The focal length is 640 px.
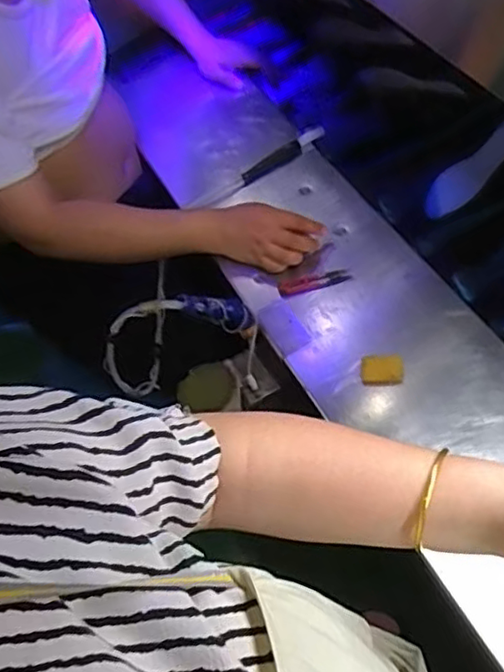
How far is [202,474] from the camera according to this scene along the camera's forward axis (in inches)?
14.22

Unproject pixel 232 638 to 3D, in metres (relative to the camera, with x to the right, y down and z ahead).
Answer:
(-0.006, 0.122, 0.259)

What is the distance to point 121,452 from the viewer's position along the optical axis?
31.9 centimetres

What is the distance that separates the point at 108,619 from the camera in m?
0.24

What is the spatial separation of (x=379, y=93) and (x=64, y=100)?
1.742 feet

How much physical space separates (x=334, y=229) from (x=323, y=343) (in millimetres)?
200

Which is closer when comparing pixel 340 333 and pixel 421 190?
pixel 340 333

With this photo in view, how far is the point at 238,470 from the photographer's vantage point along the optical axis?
1.211 ft

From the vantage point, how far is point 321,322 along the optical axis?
0.87m

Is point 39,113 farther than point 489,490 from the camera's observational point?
Yes

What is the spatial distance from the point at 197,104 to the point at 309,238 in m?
0.58

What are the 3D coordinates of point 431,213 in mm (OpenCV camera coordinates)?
(286, -192, 974)

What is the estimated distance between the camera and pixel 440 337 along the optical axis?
31.91 inches

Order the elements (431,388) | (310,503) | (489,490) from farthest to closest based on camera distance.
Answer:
1. (431,388)
2. (310,503)
3. (489,490)

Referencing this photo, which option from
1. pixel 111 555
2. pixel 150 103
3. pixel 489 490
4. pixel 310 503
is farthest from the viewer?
pixel 150 103

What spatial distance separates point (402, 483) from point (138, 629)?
0.16m

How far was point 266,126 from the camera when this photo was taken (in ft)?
3.75

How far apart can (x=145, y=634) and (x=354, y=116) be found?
42.85 inches

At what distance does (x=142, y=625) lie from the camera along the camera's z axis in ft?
0.81

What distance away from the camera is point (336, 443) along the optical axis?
367mm

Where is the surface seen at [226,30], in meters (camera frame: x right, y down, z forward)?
(-0.045, -0.671, 1.455)

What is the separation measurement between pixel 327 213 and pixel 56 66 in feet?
1.46
